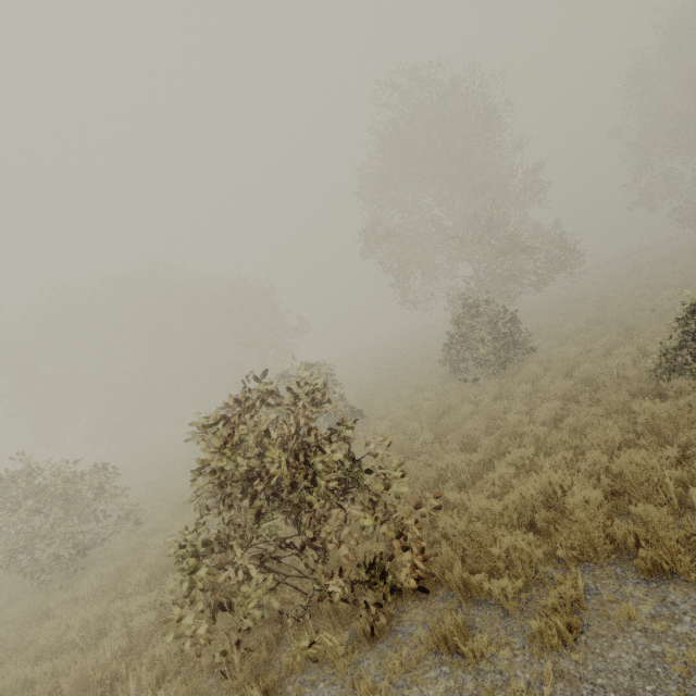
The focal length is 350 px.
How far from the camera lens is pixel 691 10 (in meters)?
22.7

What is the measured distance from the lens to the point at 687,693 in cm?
294

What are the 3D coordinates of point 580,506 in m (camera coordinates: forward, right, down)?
(5.03, 3.36, 2.29)

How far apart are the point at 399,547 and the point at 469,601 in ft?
3.75

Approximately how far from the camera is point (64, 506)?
10539 mm

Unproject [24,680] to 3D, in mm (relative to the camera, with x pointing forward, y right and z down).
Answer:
(6012, -5589, 5739)

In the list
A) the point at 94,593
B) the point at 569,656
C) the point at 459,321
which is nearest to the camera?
the point at 569,656

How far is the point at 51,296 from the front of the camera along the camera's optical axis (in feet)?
101

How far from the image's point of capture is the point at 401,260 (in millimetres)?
24578

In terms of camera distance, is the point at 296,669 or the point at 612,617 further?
the point at 296,669

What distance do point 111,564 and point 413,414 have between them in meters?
9.73

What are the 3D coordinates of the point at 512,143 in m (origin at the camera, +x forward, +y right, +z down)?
(24.97, 11.82, -14.71)

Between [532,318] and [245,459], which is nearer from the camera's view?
[245,459]

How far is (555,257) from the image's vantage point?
22797mm

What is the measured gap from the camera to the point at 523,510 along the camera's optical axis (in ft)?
17.6

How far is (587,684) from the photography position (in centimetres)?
324

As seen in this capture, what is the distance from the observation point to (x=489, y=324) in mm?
13164

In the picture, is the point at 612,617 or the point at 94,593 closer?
the point at 612,617

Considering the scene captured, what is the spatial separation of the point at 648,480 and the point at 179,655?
7.81 metres

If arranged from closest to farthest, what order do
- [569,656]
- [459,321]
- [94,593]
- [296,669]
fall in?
[569,656], [296,669], [94,593], [459,321]

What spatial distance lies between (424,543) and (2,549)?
12.5m

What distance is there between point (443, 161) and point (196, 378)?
25.3 meters
